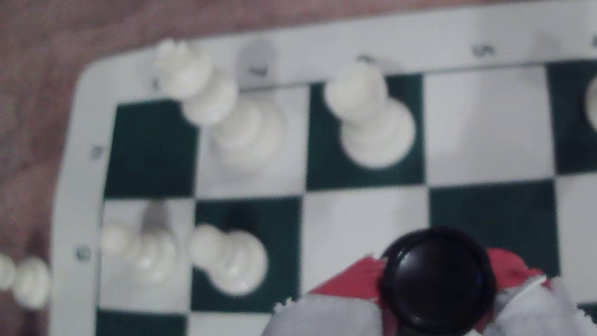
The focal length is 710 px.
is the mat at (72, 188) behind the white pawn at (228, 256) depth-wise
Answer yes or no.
yes

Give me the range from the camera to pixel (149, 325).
0.22 m

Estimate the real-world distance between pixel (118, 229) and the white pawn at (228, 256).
0.03 m

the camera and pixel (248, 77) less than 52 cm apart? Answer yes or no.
yes

